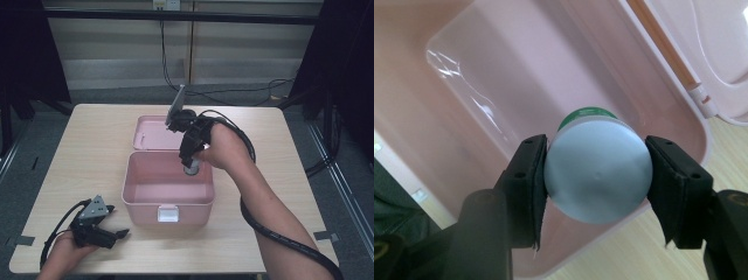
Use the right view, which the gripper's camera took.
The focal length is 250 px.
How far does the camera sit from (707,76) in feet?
0.523

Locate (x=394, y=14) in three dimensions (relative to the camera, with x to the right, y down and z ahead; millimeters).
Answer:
(-131, -99, 205)

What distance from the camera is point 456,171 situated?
0.637 ft

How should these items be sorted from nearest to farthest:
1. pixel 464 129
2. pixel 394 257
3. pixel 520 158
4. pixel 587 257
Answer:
1. pixel 394 257
2. pixel 520 158
3. pixel 464 129
4. pixel 587 257

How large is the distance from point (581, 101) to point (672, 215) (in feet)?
0.658

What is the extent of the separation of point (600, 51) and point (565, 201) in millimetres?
201

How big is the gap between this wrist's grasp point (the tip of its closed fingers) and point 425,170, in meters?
0.115

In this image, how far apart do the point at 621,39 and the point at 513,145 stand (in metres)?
0.156

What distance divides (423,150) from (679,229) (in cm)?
16.5

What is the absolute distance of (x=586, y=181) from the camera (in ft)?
0.291

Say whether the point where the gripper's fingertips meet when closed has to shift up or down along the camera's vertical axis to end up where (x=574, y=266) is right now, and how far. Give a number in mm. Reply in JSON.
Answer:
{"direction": "down", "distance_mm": 148}

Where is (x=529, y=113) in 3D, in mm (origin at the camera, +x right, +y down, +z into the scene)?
(-33, -28, 272)

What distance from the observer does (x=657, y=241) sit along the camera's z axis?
29.6cm

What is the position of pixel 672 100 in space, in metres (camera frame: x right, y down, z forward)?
(0.072, -0.025, 0.159)

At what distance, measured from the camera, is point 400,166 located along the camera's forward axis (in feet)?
0.506

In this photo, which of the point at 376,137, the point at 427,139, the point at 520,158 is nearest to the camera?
the point at 520,158

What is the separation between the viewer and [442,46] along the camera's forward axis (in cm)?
26.2

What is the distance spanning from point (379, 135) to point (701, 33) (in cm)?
21.1

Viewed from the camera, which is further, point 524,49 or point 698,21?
point 524,49

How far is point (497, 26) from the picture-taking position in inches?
10.05

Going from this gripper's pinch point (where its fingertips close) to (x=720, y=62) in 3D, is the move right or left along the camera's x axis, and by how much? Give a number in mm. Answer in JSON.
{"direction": "right", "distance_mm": 93}

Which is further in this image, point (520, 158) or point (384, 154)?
point (384, 154)

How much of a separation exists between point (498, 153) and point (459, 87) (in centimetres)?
8.0

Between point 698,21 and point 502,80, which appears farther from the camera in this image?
point 502,80

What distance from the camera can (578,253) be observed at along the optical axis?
0.161 meters

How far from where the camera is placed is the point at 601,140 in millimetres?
87

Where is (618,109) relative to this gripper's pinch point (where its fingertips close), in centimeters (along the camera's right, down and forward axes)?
(4.7, -3.9, 15.3)
